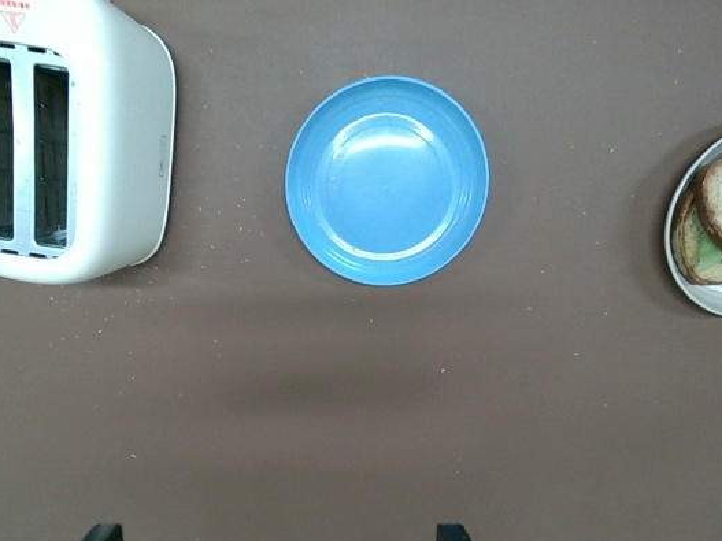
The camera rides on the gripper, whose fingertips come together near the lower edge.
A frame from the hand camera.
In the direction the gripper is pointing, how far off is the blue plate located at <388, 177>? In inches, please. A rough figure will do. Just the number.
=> 15
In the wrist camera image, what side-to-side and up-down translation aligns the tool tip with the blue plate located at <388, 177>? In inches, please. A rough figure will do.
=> right: 3 / up: 7
